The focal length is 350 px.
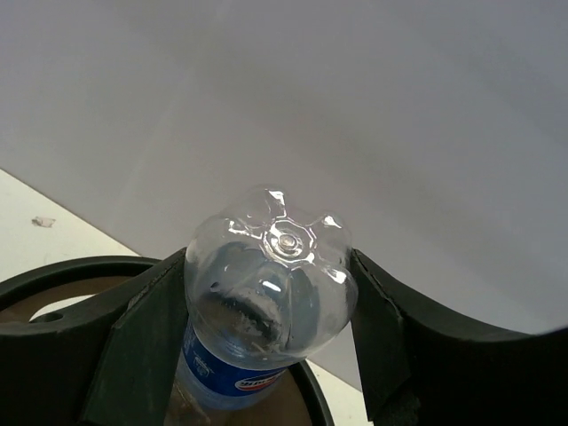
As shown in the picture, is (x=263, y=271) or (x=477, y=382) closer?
(x=477, y=382)

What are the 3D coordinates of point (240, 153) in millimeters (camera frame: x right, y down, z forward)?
(-64, -93, 502)

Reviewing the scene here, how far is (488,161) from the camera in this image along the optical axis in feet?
1.550

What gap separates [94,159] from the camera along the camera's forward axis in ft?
1.730

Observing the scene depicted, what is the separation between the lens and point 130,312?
0.281 feet

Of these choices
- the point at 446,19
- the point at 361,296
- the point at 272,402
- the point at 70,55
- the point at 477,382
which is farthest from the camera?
the point at 70,55

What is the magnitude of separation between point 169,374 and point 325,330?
0.181 ft

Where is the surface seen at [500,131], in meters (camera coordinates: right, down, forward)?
(0.287, -0.115, 0.458)

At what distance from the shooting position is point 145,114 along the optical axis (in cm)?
49.5

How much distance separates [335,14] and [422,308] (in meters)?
0.442

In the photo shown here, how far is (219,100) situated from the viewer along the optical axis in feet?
1.567

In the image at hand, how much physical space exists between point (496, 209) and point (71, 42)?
637 mm

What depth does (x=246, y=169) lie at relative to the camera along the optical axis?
0.510 m

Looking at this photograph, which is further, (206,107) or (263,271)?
(206,107)

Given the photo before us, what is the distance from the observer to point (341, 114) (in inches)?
18.44

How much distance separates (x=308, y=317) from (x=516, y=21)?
48.3 cm

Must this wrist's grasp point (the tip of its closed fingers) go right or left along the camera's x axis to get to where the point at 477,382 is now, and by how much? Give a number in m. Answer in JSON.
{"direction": "right", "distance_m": 0.036}

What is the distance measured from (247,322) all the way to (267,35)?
0.421 meters

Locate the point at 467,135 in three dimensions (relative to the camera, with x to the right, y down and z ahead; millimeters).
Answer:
(246, -112, 463)

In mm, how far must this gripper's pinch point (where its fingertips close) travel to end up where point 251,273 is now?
28

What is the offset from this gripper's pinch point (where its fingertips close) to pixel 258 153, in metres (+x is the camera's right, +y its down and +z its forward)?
(-0.030, -0.109, 0.350)

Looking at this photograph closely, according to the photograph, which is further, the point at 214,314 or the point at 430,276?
the point at 430,276

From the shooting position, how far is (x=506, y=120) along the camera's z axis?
1.485 ft

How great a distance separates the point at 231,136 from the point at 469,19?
13.21 inches

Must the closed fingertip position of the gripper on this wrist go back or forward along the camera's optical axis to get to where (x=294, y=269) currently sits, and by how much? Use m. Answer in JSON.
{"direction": "back", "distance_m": 0.026}

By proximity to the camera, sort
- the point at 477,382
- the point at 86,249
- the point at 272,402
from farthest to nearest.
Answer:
the point at 86,249, the point at 272,402, the point at 477,382

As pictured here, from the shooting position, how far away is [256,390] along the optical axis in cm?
14.4
